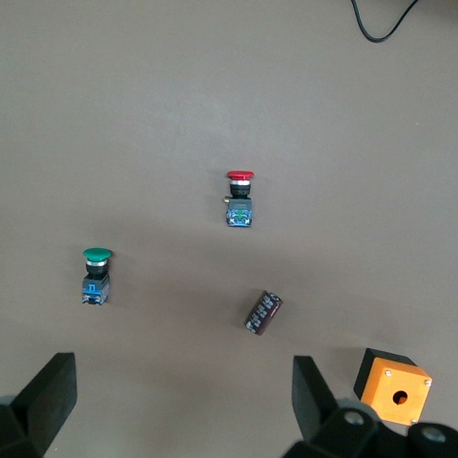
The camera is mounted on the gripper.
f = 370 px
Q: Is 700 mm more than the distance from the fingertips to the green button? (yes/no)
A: Yes
